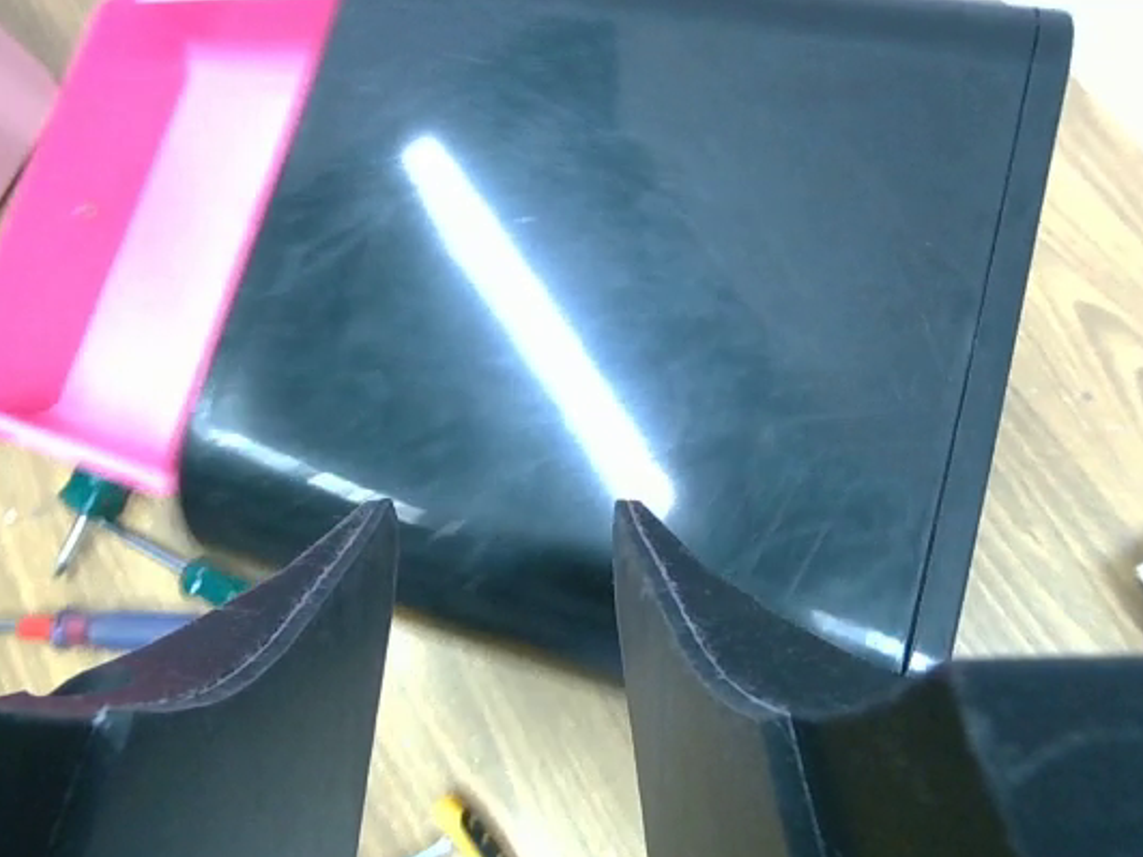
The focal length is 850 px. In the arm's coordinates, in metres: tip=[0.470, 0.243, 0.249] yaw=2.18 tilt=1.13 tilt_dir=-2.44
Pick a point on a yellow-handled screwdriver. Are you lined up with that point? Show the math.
Yellow-handled screwdriver: at (467, 832)
Going straight down, the gripper lands at: (545, 542)
Gap right in the image: about -0.069 m
Gap up in the image: about -0.101 m
Image right, in the arm's axes = (cos(yaw), sin(yaw)) = (cos(2.18), sin(2.18)) = (-0.572, 0.820)
Image up, in the arm's axes = (-sin(yaw), cos(yaw)) = (-0.820, -0.572)
Move = gap right * image right + gap up * image up = -0.069 * (-0.572, 0.820) + (-0.101) * (-0.820, -0.572) = (0.122, 0.001) m
Goal = tip + move = (0.470, 0.243) + (0.122, 0.001) = (0.592, 0.244) m
Distance to move = sqrt(0.122^2 + 0.001^2) = 0.122 m
Lined up (within 0.02 m)? 0.122 >= 0.02, so no
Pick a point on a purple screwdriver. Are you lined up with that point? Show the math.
Purple screwdriver: at (123, 630)
Going straight down, the gripper lands at: (545, 542)
Gap right in the image: about -0.238 m
Gap up in the image: about -0.018 m
Image right, in the arm's axes = (cos(yaw), sin(yaw)) = (cos(2.18), sin(2.18)) = (-0.572, 0.820)
Image up, in the arm's axes = (-sin(yaw), cos(yaw)) = (-0.820, -0.572)
Move = gap right * image right + gap up * image up = -0.238 * (-0.572, 0.820) + (-0.018) * (-0.820, -0.572) = (0.151, -0.185) m
Goal = tip + move = (0.470, 0.243) + (0.151, -0.185) = (0.621, 0.058) m
Distance to move = sqrt(0.151^2 + (-0.185)^2) = 0.239 m
Lined up (within 0.02 m)? 0.239 >= 0.02, so no
